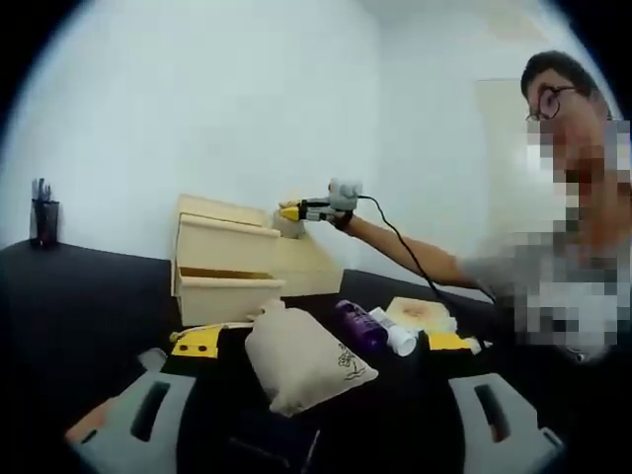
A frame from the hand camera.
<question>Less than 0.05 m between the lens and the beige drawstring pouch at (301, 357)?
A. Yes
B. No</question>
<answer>B. No</answer>
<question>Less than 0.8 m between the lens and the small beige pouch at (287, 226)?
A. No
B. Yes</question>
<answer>B. Yes</answer>
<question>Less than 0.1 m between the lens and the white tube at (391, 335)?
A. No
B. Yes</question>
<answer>A. No</answer>
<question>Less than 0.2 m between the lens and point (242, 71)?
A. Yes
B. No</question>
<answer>B. No</answer>
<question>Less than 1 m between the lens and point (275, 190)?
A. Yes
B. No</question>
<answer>A. Yes</answer>
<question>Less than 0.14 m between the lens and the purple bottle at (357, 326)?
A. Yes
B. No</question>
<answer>B. No</answer>
